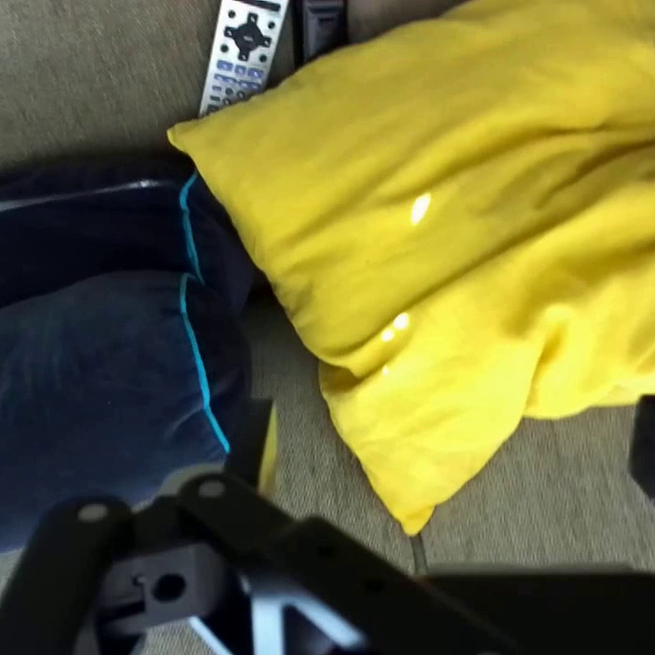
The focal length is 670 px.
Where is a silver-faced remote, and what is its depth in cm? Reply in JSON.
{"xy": [245, 33], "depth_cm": 53.6}
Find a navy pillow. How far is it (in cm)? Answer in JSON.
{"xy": [71, 394], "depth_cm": 45.6}
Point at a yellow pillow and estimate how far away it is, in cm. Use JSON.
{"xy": [512, 253], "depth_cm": 46.6}
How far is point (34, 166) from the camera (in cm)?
59.2
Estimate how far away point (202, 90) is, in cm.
57.9
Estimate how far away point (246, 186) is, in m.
0.532
